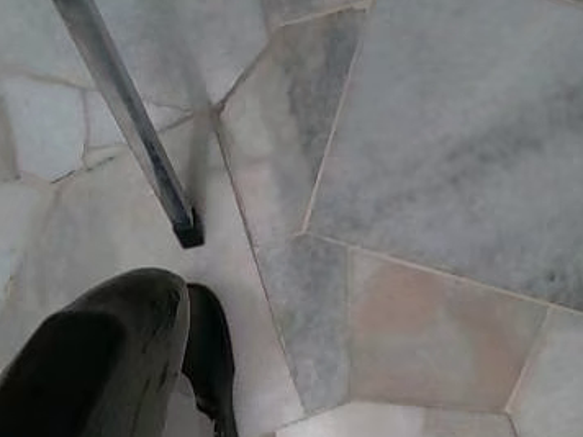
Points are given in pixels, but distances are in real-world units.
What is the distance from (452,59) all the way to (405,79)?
0.166ft

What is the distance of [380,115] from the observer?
0.655 meters

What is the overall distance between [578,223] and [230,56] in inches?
15.01

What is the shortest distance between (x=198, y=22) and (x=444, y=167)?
0.280m

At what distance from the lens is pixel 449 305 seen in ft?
2.117

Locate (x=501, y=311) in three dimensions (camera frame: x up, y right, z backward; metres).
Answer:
(-0.092, 0.209, -0.644)

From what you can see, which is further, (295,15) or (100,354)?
(295,15)

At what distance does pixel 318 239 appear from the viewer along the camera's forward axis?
0.650 m

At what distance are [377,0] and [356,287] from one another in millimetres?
282

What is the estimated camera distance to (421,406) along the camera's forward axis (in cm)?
64.3

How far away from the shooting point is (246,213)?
2.142 feet

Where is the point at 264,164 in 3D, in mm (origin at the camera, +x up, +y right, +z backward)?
(53, -26, -655)

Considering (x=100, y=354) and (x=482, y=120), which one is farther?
(x=482, y=120)

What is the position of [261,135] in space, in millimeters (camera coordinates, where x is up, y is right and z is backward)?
(81, -29, -657)

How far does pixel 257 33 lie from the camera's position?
0.662m

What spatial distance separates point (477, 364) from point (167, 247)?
32.7 centimetres

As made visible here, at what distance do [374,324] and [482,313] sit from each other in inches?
4.25

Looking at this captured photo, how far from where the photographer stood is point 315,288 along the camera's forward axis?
649 millimetres

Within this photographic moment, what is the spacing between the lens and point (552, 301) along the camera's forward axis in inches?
25.32

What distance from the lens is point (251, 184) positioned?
0.654 m
